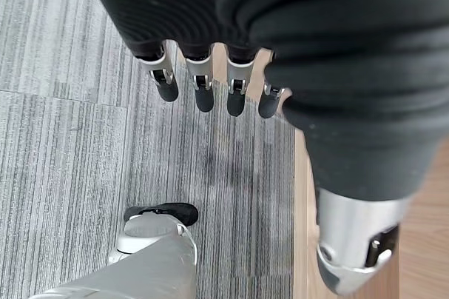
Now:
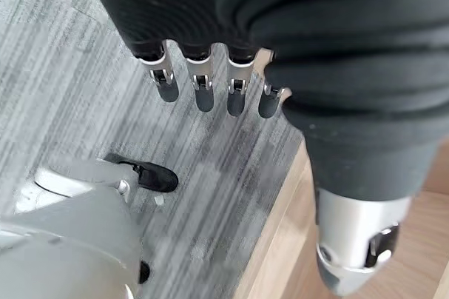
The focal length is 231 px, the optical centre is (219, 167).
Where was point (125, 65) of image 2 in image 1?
[115, 128]
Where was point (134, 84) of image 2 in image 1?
[128, 140]
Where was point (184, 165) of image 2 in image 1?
[197, 193]
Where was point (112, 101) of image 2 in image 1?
[115, 162]
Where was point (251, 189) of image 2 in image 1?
[267, 191]
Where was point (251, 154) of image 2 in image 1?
[253, 159]
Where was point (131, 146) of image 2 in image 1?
[144, 194]
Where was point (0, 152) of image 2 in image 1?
[31, 244]
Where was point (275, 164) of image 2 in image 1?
[279, 161]
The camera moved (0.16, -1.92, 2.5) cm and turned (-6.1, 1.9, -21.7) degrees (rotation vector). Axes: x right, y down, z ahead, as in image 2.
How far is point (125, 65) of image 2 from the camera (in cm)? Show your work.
In image 1: (115, 128)
Lens distortion: small
Without the rotation = (115, 128) rotated by (6.1, -1.9, 21.7) degrees = (130, 63)
Shift in x = 130 − 125 = 5 px, too small to triangulate
Depth ≈ 55.4 cm
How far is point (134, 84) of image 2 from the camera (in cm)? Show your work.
In image 1: (128, 140)
Lens distortion: small
Without the rotation = (128, 140) rotated by (6.1, -1.9, 21.7) degrees = (139, 80)
Shift in x = 139 − 134 = 5 px, too small to triangulate
Depth ≈ 56.4 cm
